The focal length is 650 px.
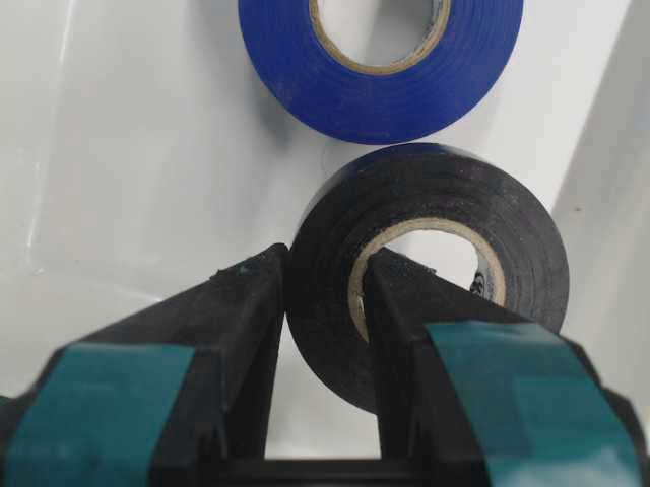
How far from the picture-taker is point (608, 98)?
0.193 m

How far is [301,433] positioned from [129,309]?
11.2 cm

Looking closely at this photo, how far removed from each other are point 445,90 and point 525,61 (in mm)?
34

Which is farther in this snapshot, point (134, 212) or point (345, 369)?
point (134, 212)

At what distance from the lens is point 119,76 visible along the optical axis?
0.641 ft

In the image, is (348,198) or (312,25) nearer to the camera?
(348,198)

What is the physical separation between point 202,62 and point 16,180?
68 mm

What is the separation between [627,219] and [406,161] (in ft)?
0.350

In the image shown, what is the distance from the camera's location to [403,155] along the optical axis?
0.124 meters

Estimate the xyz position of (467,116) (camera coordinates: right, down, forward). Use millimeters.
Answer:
(46, -37, 196)

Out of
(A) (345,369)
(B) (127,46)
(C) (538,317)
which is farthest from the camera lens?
(B) (127,46)

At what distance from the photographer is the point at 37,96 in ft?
0.632

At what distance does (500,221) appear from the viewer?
124mm

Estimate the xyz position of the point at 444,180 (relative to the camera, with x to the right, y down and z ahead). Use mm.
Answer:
(25, -11, 123)

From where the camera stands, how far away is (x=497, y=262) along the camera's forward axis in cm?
12.5

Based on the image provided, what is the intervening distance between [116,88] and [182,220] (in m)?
0.045

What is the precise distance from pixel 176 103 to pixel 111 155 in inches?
1.04

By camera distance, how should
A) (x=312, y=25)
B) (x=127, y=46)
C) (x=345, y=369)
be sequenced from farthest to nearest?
(x=127, y=46) → (x=312, y=25) → (x=345, y=369)

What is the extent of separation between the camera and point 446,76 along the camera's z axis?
0.173 meters

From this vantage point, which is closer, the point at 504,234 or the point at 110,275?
the point at 504,234

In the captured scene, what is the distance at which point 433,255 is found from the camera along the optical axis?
206mm

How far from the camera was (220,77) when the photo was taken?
19.5cm

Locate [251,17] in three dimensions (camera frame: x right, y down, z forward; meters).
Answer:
(-0.017, -0.059, 0.171)
